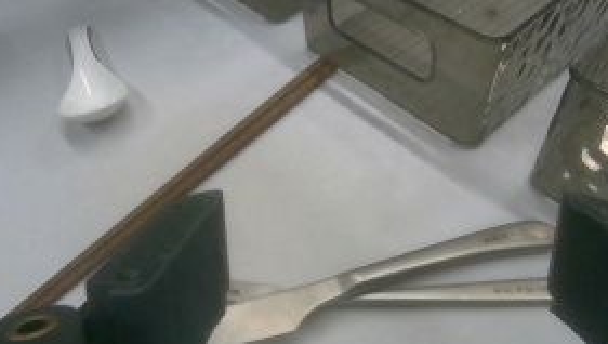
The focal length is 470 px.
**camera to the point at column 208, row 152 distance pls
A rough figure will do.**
29 cm.

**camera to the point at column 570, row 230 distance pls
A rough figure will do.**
9 cm.

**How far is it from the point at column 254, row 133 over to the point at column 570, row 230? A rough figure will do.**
23 cm.

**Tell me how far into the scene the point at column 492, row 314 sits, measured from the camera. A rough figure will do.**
21 cm.

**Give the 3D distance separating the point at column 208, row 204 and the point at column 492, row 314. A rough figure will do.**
17 cm.

